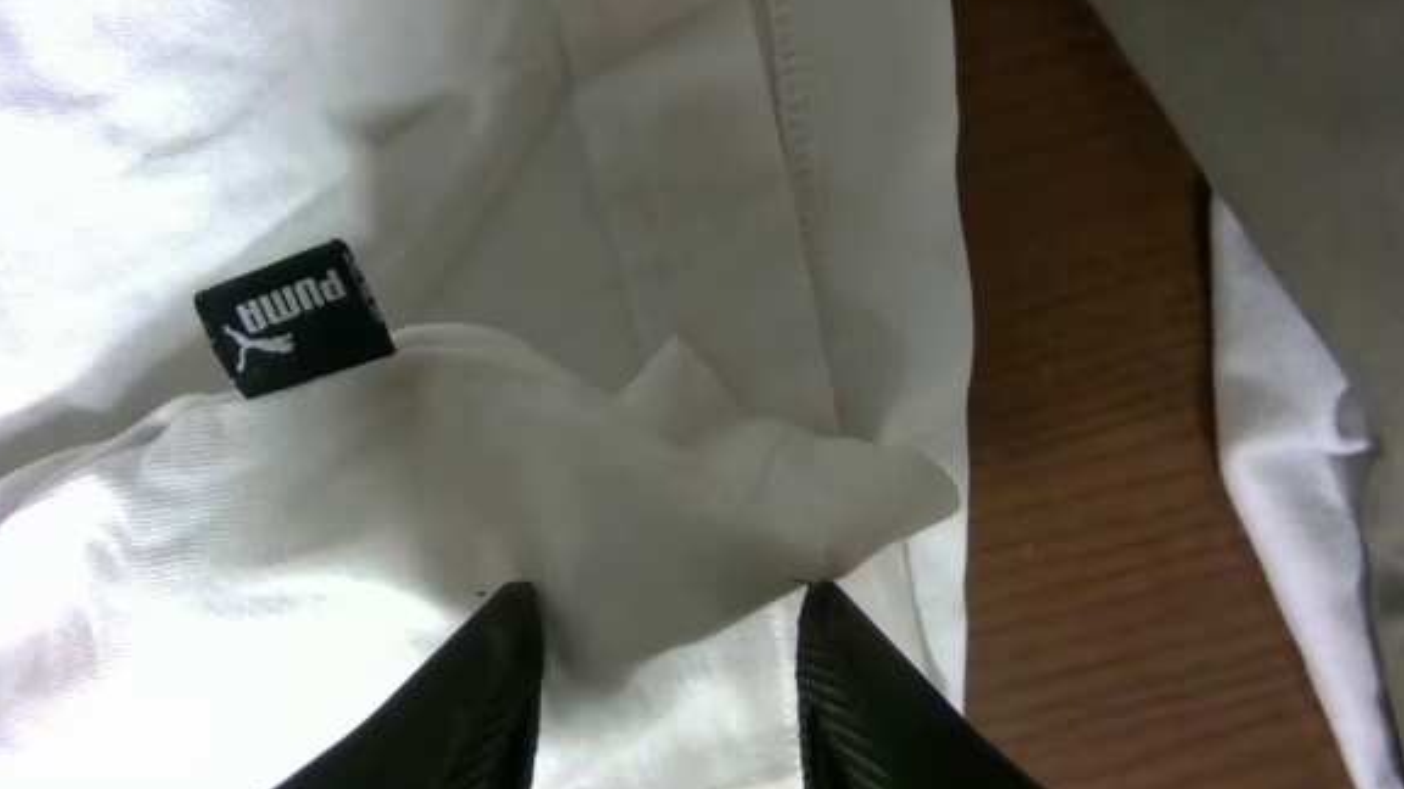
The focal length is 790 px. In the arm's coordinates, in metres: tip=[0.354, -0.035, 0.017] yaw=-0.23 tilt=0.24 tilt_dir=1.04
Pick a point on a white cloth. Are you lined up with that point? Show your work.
White cloth: pixel (1293, 427)
Going straight down, the gripper lands at: (658, 554)
Error right in the image: about 0.091 m
Error up in the image: about 0.021 m
Image right, in the arm's axes = (cos(yaw), sin(yaw)) = (cos(-0.23), sin(-0.23)) = (0.974, -0.228)
Image up, in the arm's axes = (-sin(yaw), cos(yaw)) = (0.228, 0.974)
Move = error right * image right + error up * image up = 0.091 * (0.974, -0.228) + 0.021 * (0.228, 0.974) = (0.093, 0.000) m
New position = tip + move = (0.354, -0.035) + (0.093, 0.000) = (0.447, -0.035) m
Length of the move = sqrt(0.093^2 + 0.000^2) = 0.093 m
Lined up (within 0.02 m)? 0.093 >= 0.02, so no
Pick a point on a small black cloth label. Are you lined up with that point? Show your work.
Small black cloth label: pixel (291, 317)
Going straight down, the gripper lands at: (658, 554)
Error right in the image: about -0.051 m
Error up in the image: about 0.036 m
Image right, in the arm's axes = (cos(yaw), sin(yaw)) = (cos(-0.23), sin(-0.23)) = (0.974, -0.228)
Image up, in the arm's axes = (-sin(yaw), cos(yaw)) = (0.228, 0.974)
Move = error right * image right + error up * image up = -0.051 * (0.974, -0.228) + 0.036 * (0.228, 0.974) = (-0.041, 0.047) m
New position = tip + move = (0.354, -0.035) + (-0.041, 0.047) = (0.313, 0.012) m
Length of the move = sqrt((-0.041)^2 + 0.047^2) = 0.062 m
Lined up (within 0.02 m)? 0.062 >= 0.02, so no
